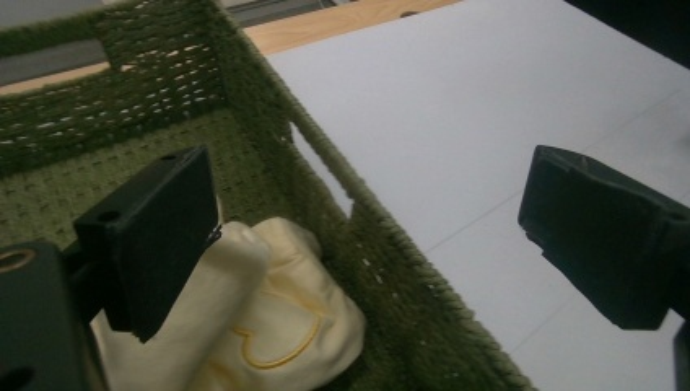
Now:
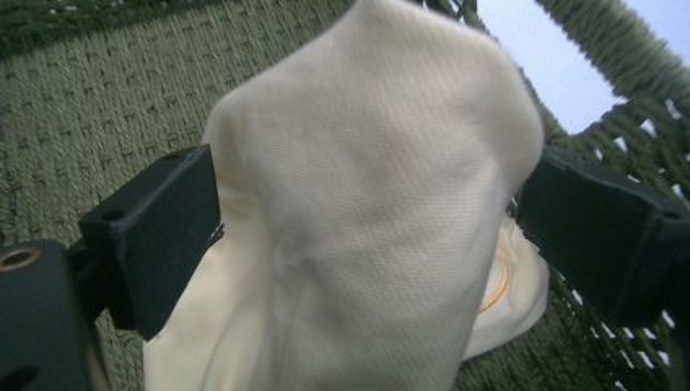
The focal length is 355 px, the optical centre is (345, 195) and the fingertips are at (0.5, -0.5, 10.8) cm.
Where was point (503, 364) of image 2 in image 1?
out of view
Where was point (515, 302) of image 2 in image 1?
[324, 347]
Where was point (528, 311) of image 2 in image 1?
[338, 354]
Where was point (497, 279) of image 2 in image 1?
[303, 333]
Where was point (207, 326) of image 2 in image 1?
out of view
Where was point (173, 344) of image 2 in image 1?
out of view
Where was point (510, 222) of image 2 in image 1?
[329, 287]
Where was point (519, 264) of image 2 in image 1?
[334, 318]
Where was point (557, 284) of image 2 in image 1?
[383, 331]
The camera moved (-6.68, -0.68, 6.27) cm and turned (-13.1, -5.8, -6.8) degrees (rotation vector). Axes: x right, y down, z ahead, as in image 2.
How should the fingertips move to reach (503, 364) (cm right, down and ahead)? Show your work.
Match in image 1: out of view, so can't triangulate
Depth ≈ 17.3 cm
Right of the camera = (x - centre x) · depth / focal length = (503 - 345) · 17.3 / 355 = 7.7 cm
Down from the camera = (y - centre y) · depth / focal length = (364 - 195) · 17.3 / 355 = 8.2 cm
From the fingertips = (right, down, depth) - fingertips = (7.7, 8.2, 17.3) - (0.5, -0.5, 10.8) = (7.2, 8.7, 6.5) cm
Between the fingers? no
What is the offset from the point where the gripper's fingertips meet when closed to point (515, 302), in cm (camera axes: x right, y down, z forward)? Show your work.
Match in image 1: (324, 347)
Lens distortion: small
Corrected for the turn = (324, 347) rotated by (13.1, 5.8, 6.8) degrees = (348, 257)
Parallax in x = 348 - 515 = -167 px
Pixels from centre = 348 - 345 = 3 px
Depth = (focal length · move right - pixels from centre · move ahead) / parallax = (355 · (-6.68) - 3 · 6.27) / (-167) = (-2371.4 - 18.81) / (-167) = -2390.21 / (-167) = 14.3 cm
Right of the camera = (x - centre x) · depth / focal length = (515 - 345) · 14.3 / 355 = 6.8 cm
Down from the camera = (y - centre y) · depth / focal length = (302 - 195) · 14.3 / 355 = 4.3 cm
From the fingertips = (right, down, depth) - fingertips = (6.8, 4.3, 14.3) - (0.5, -0.5, 10.8) = (6.3, 4.8, 3.5) cm
Between the fingers? no
